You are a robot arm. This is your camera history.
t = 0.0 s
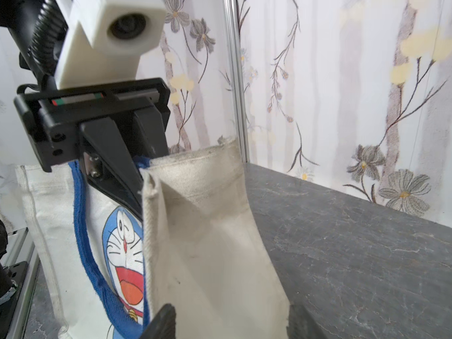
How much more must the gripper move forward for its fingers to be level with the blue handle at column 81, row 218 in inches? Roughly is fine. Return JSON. {"result_in": 4}
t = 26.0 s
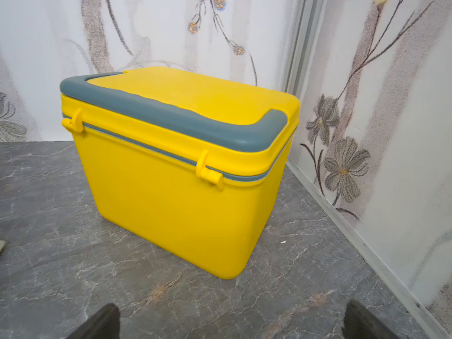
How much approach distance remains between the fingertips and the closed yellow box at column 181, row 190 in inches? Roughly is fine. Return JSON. {"result_in": 5}
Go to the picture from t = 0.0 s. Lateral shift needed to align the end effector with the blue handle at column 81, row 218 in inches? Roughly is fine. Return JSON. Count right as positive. {"right_in": -5}
